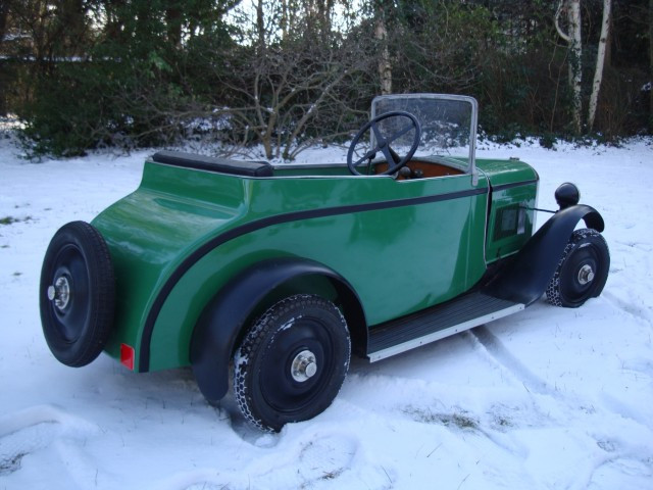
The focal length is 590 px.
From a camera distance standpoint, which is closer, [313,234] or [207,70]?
[313,234]

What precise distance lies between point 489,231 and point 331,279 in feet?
5.21

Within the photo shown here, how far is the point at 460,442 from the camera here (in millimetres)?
2668

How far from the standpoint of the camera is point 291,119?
10797 mm

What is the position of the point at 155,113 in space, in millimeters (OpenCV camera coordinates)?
(-2974, -2282, 10250)

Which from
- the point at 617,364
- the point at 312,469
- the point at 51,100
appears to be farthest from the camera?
the point at 51,100

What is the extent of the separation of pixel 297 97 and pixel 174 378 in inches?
342

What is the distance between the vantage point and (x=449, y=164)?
401cm

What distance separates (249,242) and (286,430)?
0.88 metres

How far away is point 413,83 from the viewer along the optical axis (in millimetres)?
12344

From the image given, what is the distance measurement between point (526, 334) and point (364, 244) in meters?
1.47

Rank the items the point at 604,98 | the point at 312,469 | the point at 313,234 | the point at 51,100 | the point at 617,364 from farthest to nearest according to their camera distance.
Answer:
the point at 604,98, the point at 51,100, the point at 617,364, the point at 313,234, the point at 312,469

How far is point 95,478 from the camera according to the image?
7.59ft

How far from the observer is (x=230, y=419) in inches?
112

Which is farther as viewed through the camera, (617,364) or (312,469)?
(617,364)

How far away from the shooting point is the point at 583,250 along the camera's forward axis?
170 inches

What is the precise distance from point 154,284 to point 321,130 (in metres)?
8.56

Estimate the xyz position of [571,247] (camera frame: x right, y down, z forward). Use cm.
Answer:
(177, 2, 425)

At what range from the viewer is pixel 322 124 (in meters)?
10.8

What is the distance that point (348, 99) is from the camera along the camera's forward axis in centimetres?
1135

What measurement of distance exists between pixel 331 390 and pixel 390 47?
392 inches

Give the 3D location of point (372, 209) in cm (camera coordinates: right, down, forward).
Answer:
(25, -19, 317)
